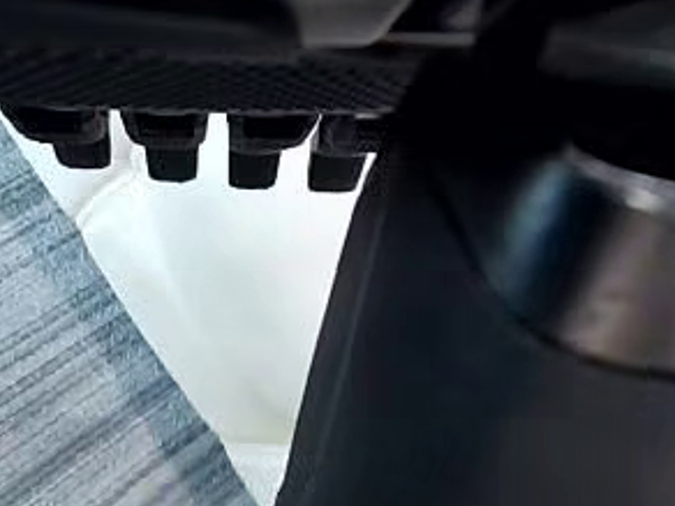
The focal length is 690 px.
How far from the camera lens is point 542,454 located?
0.163 ft

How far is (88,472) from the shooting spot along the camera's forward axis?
1.906ft

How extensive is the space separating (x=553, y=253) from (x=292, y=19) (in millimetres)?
25

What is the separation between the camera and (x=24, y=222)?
22.61 inches

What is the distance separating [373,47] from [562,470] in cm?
3.4

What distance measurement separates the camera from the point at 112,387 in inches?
23.50

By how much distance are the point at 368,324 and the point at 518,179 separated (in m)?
0.017

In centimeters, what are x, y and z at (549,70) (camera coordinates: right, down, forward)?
(1.4, -1.3, 5.1)

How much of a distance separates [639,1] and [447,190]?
0.018 metres

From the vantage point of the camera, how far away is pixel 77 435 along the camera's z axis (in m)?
0.579

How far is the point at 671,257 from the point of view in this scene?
0.046 m

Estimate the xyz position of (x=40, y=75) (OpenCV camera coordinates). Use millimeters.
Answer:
(-30, -18, 66)

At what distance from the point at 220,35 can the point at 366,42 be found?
0.038 ft

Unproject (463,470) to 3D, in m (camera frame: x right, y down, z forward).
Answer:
(0.009, 0.016, 0.052)

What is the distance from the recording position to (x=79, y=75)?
0.066 metres

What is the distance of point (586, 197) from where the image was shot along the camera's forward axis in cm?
4.6

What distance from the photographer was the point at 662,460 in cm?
5.0

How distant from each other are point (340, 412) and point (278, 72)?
3.1 centimetres
